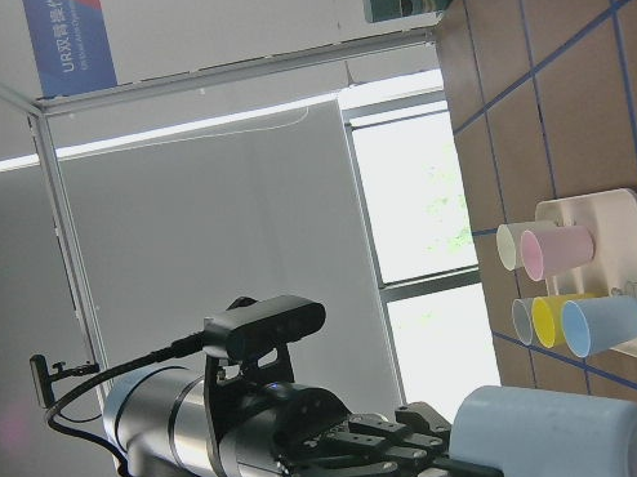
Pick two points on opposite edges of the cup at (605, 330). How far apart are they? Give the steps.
Real size ≈ 6.4 cm
Endpoints: (599, 298), (609, 348)
Size in the image = √((609 - 599)² + (348 - 298)²) = 51 px
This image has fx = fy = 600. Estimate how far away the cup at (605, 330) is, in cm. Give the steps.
Depth = focal length · real size / size in the image = 600 · 6.4 / 51 = 75.3 cm
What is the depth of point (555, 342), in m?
0.868
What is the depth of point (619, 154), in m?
0.746
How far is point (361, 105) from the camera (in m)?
2.332
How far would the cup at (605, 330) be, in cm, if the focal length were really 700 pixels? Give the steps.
Depth = focal length · real size / size in the image = 700 · 6.4 / 51 = 87.8 cm
